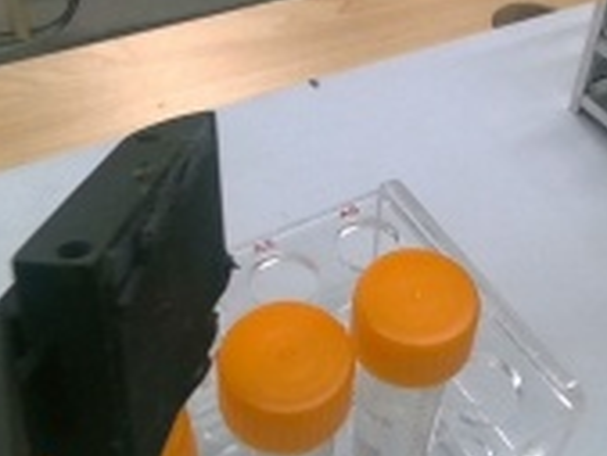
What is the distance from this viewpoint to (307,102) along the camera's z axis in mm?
350

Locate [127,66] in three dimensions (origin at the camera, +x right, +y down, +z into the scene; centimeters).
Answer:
(-8.9, -8.3, 40.4)

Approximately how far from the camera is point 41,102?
38.5 centimetres

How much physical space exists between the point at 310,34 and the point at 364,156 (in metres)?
0.12

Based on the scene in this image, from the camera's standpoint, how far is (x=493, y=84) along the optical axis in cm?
35.7

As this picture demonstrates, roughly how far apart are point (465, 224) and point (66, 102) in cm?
20.4

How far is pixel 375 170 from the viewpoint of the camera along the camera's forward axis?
0.32 metres

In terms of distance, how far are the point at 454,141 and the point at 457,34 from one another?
11.7cm

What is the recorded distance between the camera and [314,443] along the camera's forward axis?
0.12m

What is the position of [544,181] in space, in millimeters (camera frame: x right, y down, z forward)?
(100, -19, 314)

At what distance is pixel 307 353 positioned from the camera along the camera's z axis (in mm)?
120

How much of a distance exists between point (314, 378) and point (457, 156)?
224mm

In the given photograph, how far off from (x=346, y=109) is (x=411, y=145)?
3.6 cm

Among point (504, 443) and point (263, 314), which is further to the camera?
point (504, 443)

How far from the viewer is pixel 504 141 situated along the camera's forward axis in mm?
330

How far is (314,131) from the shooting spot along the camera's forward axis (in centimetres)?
33.7

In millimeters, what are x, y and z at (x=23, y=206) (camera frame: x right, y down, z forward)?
(-105, -9, 310)

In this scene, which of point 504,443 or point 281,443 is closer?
point 281,443

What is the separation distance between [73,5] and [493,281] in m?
1.50

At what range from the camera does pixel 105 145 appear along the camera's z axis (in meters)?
0.33
